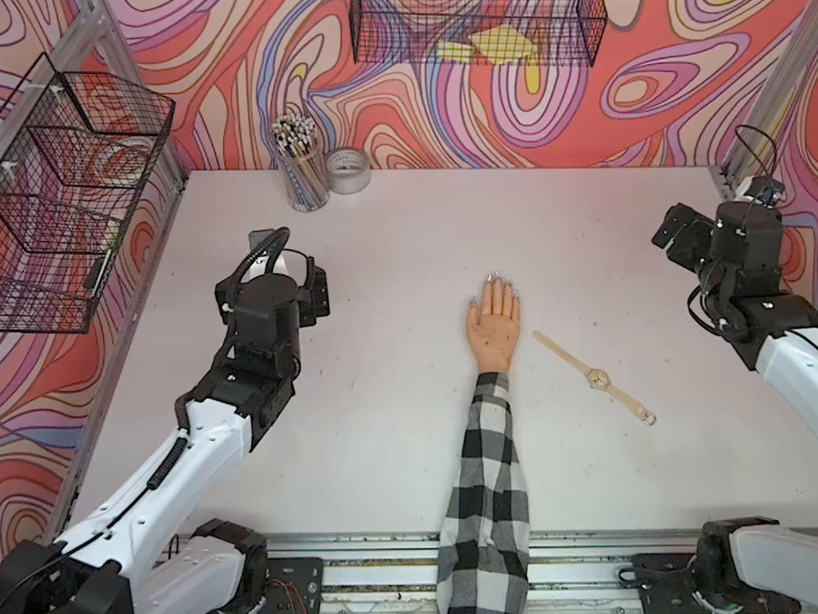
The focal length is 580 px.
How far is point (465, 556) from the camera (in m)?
0.750
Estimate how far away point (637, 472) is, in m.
0.849
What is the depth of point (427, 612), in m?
0.738
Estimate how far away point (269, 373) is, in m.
0.633
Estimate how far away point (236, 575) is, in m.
0.630
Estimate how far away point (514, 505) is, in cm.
79.8
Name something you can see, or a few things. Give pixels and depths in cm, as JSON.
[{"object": "cup of pencils", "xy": [300, 149], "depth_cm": 104.1}, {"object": "plaid sleeve mannequin forearm", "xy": [484, 545], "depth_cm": 74.6}]
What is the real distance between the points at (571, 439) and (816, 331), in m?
0.417
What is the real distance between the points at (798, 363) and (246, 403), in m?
0.522
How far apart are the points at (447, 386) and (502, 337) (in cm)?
11.9
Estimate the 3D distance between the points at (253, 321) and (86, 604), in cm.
26.7
